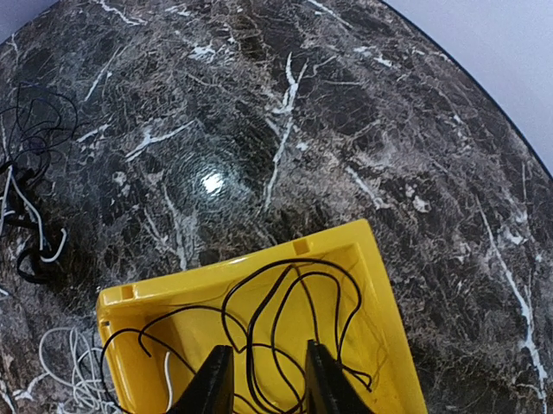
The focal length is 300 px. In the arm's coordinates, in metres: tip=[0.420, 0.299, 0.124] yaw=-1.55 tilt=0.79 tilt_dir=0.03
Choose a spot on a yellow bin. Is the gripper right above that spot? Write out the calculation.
Yellow bin: pixel (339, 247)
Where the gripper would land: (271, 333)
Gap right in the image: about 0.032 m
Gap up in the image: about 0.044 m
Image right, in the arm's axes = (cos(yaw), sin(yaw)) = (cos(-1.55), sin(-1.55)) = (0.021, -1.000)
Image up, in the arm's axes = (-sin(yaw), cos(yaw)) = (1.000, 0.021)
Move = gap right * image right + gap up * image up = 0.032 * (0.021, -1.000) + 0.044 * (1.000, 0.021) = (0.045, -0.031) m
Goal = tip + move = (0.420, 0.299) + (0.045, -0.031) = (0.465, 0.268) m
Length of the move = sqrt(0.045^2 + (-0.031)^2) = 0.055 m
Lined up (within 0.02 m)? 0.055 >= 0.02, so no
